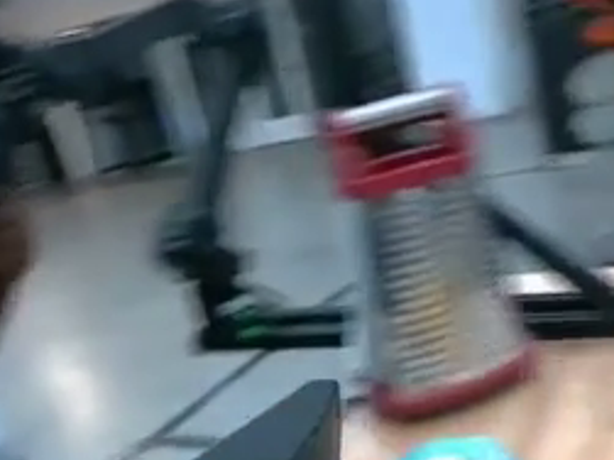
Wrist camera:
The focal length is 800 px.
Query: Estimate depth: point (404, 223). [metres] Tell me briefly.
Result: Relative to the camera, point (404, 223) sits at a depth of 0.628 m.
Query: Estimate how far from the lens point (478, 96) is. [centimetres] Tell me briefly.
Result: In this image, the depth of point (478, 96) is roughly 511.7 cm.
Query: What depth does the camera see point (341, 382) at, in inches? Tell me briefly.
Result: Point (341, 382) is at a depth of 29.8 in.
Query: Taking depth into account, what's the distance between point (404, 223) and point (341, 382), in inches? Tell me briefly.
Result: In the real scene, point (404, 223) and point (341, 382) are separated by 8.0 in, point to point.
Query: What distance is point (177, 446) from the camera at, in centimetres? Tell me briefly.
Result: The distance from the camera to point (177, 446) is 287.4 cm.
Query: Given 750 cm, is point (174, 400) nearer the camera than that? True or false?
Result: true
